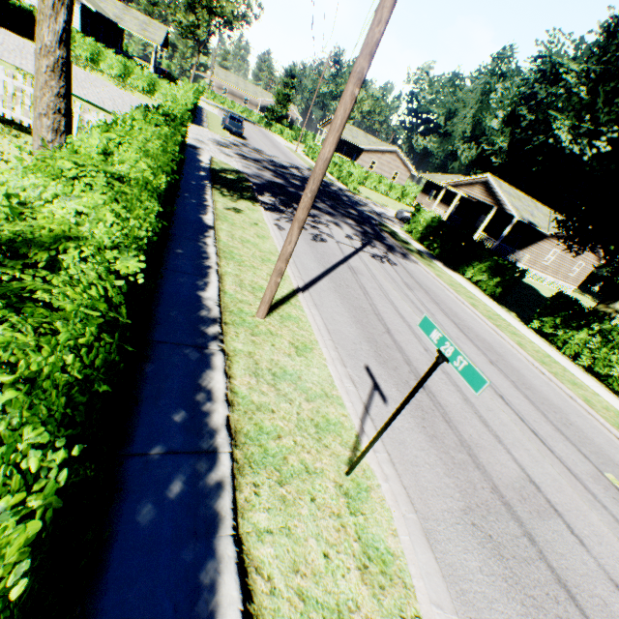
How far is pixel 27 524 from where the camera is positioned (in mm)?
1075

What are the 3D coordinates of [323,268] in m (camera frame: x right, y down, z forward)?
(0.47, -1.37, 10.28)

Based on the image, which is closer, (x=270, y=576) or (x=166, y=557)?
(x=166, y=557)

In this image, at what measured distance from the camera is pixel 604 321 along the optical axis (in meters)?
12.3

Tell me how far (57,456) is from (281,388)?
3.59 metres

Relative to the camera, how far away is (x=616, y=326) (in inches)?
466

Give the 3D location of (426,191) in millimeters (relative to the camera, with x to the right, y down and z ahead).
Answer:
(16604, -16742, 44094)

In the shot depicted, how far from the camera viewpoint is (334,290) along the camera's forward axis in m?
9.12

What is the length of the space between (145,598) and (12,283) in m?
2.52

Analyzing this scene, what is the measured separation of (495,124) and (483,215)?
22.9 metres

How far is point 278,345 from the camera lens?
568 centimetres

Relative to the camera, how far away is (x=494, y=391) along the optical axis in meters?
7.94

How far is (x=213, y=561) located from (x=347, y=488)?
1.74 meters

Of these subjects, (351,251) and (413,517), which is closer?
(413,517)

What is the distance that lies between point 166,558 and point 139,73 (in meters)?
39.0

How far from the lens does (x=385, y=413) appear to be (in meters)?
5.52

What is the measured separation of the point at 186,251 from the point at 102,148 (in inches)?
106

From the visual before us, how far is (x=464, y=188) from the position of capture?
105ft

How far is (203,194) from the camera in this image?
11211 mm

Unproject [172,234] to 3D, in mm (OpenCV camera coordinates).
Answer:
(-3382, -1852, 7648)

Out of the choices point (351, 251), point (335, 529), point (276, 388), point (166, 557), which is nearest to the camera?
point (166, 557)

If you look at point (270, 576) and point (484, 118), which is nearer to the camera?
point (270, 576)

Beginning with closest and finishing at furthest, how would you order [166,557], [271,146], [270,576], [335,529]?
[166,557]
[270,576]
[335,529]
[271,146]
